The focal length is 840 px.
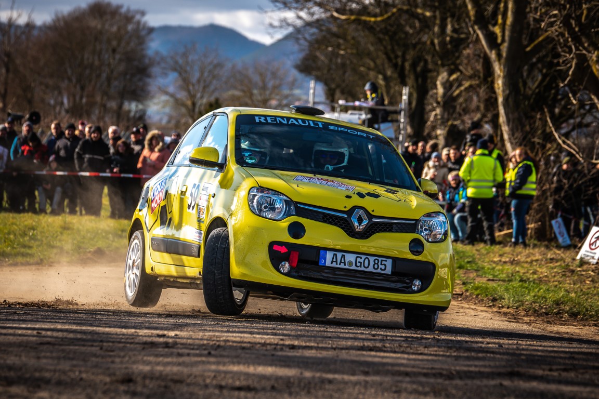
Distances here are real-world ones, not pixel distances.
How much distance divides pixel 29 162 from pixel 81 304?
11.2 metres

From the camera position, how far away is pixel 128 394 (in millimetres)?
3885

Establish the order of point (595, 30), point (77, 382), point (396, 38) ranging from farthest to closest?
point (396, 38), point (595, 30), point (77, 382)

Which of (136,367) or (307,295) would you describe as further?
(307,295)

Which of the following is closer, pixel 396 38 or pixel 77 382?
pixel 77 382

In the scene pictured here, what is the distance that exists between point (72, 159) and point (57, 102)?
60785 millimetres

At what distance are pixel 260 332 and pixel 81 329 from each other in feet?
4.02

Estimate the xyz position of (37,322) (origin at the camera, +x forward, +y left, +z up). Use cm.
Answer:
(601, 188, -88)

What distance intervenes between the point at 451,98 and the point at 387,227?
23856 mm

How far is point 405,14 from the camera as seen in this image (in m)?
29.3

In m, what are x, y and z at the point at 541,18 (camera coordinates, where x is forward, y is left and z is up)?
(18.06, -5.23, 3.91)

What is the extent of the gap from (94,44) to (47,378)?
7915cm

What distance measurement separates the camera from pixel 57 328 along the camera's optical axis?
5680 millimetres

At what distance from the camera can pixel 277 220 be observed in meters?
6.54

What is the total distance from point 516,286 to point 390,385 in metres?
7.64

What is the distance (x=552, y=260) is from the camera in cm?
1424

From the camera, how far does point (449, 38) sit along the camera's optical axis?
27.0 meters

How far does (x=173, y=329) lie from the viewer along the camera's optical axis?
230 inches

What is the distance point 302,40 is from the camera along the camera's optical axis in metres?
32.3

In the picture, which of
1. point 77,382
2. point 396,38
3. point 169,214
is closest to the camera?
point 77,382

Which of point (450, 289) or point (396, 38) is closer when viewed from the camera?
point (450, 289)

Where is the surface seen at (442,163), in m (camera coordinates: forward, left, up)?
(18.22, -3.11, 0.79)

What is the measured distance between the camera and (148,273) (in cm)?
823
